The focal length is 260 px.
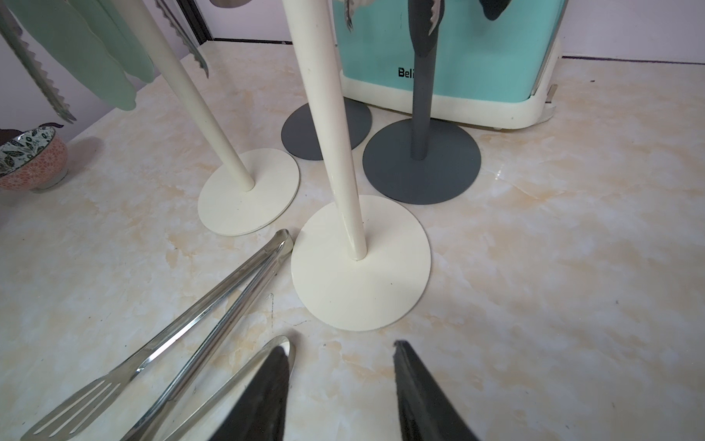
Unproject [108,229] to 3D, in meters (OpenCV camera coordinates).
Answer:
(-0.336, 0.011, 0.344)

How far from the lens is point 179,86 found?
0.227 meters

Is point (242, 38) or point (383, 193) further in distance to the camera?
point (242, 38)

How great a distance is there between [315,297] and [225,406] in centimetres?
10.6

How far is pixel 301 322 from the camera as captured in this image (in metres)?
0.241

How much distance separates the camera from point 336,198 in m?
0.188

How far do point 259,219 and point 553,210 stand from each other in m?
0.314

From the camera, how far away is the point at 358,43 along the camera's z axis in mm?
333

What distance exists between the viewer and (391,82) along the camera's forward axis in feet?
1.136

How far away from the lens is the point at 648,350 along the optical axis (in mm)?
198

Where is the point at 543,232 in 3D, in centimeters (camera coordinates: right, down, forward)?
(17.9, 1.0, 25.5)

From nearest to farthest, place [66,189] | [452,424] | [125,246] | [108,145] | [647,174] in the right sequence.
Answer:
[452,424], [647,174], [125,246], [66,189], [108,145]

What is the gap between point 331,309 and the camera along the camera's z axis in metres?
0.242

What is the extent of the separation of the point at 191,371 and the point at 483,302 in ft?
0.819

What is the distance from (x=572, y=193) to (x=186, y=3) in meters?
0.890

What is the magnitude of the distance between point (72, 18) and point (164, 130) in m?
0.343

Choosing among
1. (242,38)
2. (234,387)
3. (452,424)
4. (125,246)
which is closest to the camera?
(452,424)

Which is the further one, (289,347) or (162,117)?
(162,117)

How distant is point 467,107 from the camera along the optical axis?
31.5 cm

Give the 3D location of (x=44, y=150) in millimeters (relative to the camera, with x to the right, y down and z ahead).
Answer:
(-477, -100, 375)

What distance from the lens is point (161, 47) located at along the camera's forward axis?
20.2 cm

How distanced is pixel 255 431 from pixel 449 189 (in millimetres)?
275

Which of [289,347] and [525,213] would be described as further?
[525,213]
